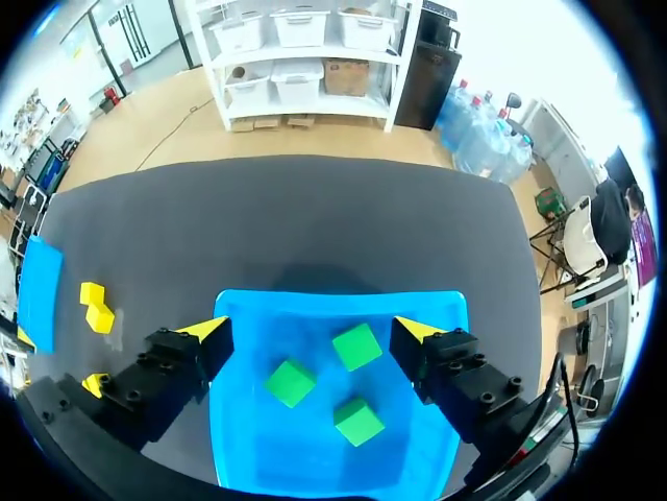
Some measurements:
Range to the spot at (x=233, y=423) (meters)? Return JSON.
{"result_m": 0.118}
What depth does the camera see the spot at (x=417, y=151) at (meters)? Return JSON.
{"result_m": 1.200}
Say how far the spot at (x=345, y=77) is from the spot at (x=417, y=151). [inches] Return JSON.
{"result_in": 25.4}
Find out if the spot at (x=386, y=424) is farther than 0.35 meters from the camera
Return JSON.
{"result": false}
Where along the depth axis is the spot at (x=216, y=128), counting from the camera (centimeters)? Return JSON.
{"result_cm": 131.0}
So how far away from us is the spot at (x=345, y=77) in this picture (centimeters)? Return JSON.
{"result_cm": 106.5}
